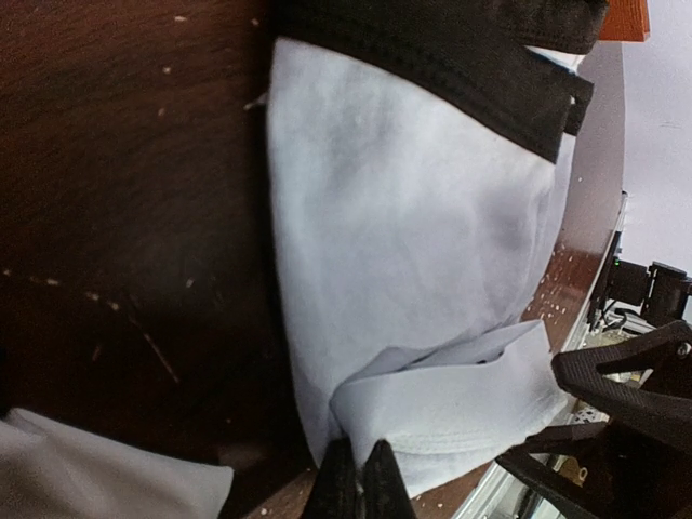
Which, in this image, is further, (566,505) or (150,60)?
(566,505)

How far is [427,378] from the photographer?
0.294 ft

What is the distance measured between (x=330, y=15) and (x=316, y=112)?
0.064 feet

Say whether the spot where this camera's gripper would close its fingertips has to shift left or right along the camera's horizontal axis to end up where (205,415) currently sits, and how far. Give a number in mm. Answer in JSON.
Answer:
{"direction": "left", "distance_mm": 32}

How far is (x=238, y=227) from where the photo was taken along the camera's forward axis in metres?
0.065

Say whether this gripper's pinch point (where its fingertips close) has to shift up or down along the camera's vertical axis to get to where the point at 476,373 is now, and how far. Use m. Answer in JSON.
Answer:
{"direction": "up", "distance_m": 0.023}

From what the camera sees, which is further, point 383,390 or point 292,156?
point 383,390

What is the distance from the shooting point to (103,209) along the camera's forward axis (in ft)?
0.153

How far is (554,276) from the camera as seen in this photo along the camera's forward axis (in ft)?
0.754

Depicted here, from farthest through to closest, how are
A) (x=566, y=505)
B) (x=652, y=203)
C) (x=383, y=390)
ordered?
(x=652, y=203)
(x=566, y=505)
(x=383, y=390)

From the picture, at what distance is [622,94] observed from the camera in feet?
1.301

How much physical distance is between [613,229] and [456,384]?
21.96 inches

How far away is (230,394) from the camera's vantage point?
7.2 cm

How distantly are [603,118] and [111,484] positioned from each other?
16.99 inches

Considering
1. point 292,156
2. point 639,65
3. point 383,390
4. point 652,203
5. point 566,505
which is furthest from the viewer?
point 652,203

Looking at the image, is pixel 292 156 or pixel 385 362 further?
pixel 385 362

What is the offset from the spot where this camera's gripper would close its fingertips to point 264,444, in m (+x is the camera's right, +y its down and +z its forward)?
(-0.024, -0.009, -0.012)

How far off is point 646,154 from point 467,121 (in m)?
0.691

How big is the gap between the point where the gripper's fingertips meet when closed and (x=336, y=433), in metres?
0.017

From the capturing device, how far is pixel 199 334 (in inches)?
2.50

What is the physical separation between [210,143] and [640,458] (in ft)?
0.630

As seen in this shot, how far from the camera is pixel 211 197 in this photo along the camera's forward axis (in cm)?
5.9

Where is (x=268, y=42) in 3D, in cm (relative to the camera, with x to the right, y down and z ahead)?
(-1.6, -4.3, 5.8)

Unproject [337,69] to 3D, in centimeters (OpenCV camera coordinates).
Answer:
(-0.3, -3.7, 6.0)

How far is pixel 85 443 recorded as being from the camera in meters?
0.046

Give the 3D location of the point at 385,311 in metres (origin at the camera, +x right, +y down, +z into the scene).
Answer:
(0.007, 0.010, 0.084)

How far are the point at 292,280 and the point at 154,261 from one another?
27mm
